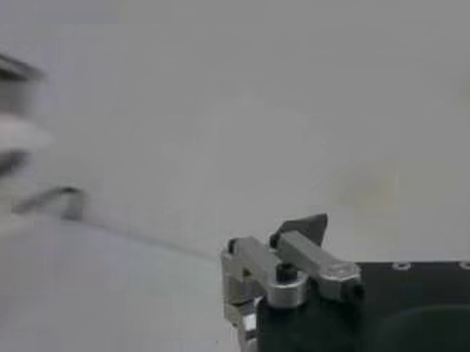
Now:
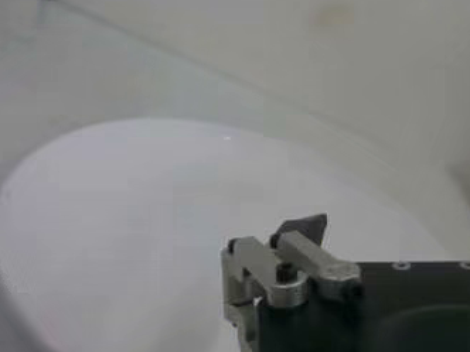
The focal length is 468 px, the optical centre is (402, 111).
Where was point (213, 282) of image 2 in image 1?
out of view
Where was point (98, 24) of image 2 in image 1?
[124, 237]
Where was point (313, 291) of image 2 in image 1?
on the gripper
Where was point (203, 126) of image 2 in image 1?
out of view
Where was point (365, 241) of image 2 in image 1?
out of view
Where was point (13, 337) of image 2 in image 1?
out of view
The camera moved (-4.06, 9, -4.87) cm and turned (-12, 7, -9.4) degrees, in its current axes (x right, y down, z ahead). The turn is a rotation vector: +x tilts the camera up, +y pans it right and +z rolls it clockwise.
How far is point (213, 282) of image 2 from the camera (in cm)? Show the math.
Same point in image 1: out of view, so can't triangulate
Estimated depth ≈ 28.7 cm
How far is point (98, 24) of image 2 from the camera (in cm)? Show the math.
Same point in image 1: (124, 237)
Lens distortion: small
Corrected for the turn = (124, 237) rotated by (12, -7, 9.4) degrees = (38, 89)
Parallax in y = 89 - 24 = 65 px
Pixels from centre = 89 - 111 = -22 px
Depth = (focal length × move down - pixels from centre × move ahead) / parallax = (468 × 9 - (-22) × (-4.87)) / 65 = (4212 - 107.14) / 65 = 4104.86 / 65 = 63.2 cm
